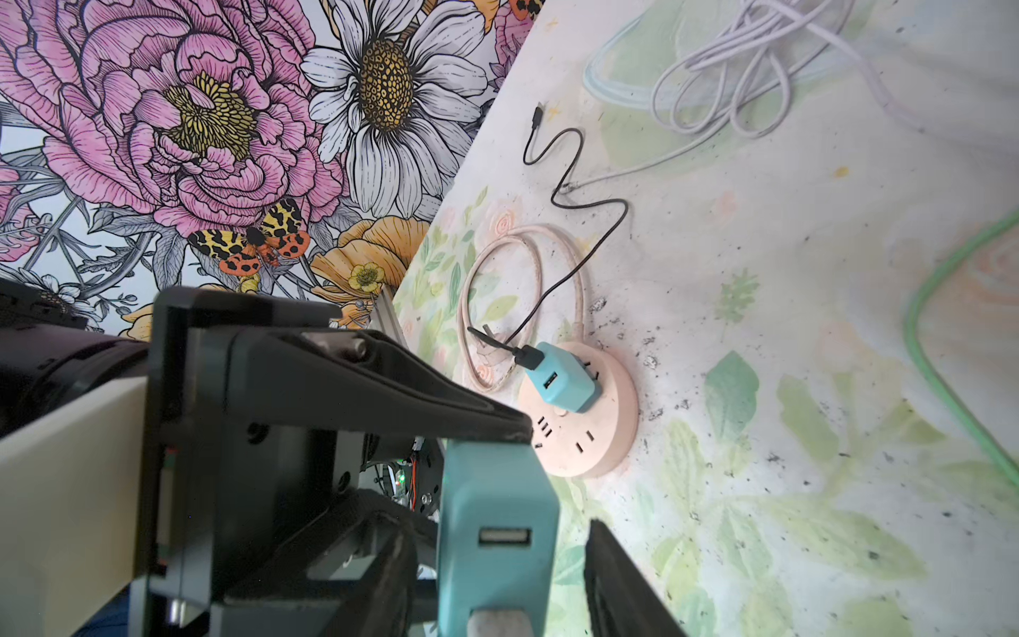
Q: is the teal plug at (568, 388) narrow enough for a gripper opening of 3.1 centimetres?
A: no
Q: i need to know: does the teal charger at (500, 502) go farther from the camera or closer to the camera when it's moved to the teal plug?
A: farther
